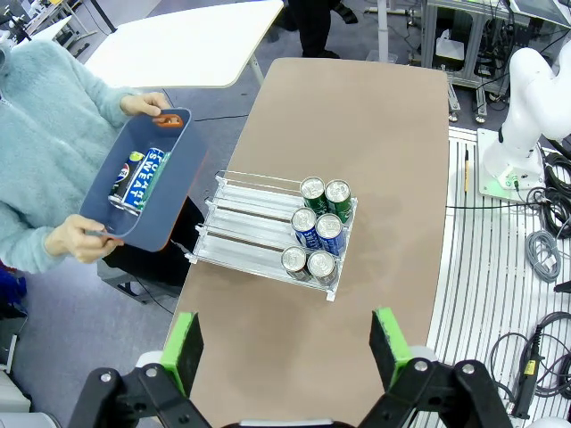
Measured across, the green can at (337, 191) comes to forty-five millimetres.
The range from the camera to the dark can at (330, 226) is six hundred ten millimetres.
The dark can at (330, 226) has a width of forty-six millimetres.
